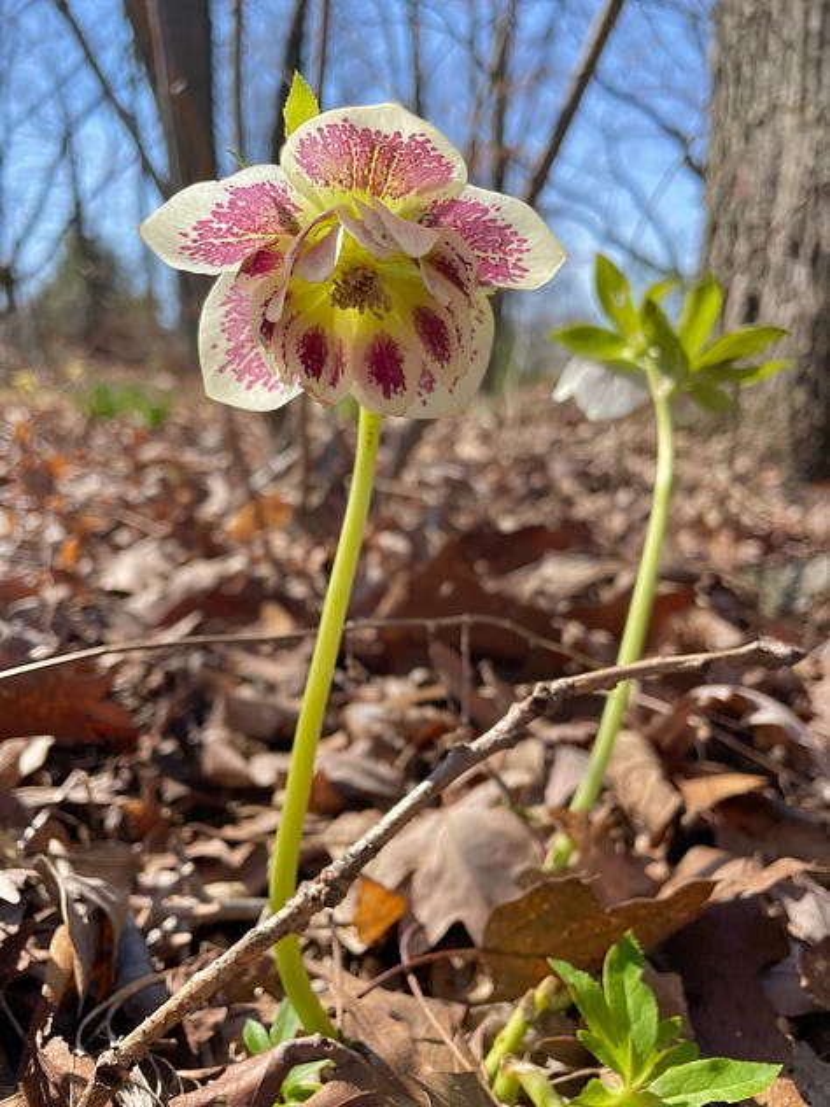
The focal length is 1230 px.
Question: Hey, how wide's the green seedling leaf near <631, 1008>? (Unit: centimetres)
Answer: Around 0.8 centimetres, I'd say.

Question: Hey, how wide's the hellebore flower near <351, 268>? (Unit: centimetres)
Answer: Around 7.0 centimetres, I'd say.

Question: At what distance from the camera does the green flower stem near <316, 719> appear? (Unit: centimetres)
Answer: Estimated at 22.3 centimetres.

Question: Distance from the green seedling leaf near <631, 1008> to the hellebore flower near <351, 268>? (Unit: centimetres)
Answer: Looks like 14.2 centimetres.

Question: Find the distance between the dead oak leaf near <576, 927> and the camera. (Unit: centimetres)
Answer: I'd estimate 25.1 centimetres.

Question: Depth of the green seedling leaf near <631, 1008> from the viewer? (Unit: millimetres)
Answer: Looks like 221 millimetres.

